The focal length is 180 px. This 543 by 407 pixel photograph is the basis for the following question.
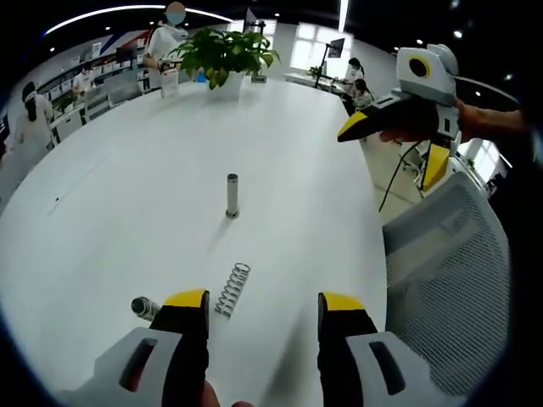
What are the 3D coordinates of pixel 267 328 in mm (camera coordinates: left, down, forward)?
(-1, 103, 134)

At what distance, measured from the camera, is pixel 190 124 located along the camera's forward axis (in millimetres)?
396

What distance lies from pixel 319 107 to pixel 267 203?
731 mm

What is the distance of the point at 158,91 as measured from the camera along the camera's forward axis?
2.527ft

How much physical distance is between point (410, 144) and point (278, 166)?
10.735ft

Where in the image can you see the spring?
(231, 290)

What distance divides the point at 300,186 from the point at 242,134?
0.202 metres

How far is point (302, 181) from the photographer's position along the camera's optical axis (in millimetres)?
284

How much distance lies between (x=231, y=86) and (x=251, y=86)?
0.443 metres

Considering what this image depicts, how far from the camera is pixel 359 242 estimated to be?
21.4 cm

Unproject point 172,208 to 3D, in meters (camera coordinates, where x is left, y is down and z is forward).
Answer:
(0.121, -0.004, 0.209)

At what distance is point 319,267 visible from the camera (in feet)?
0.601

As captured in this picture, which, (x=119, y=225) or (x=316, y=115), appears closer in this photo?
(x=119, y=225)

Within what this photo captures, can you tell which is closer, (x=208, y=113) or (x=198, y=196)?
(x=198, y=196)

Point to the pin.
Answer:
(231, 195)

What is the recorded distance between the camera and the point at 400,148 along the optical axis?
263.7cm

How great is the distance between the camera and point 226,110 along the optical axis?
494 millimetres

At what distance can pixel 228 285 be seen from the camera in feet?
0.507

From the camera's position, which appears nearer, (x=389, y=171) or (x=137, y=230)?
(x=137, y=230)
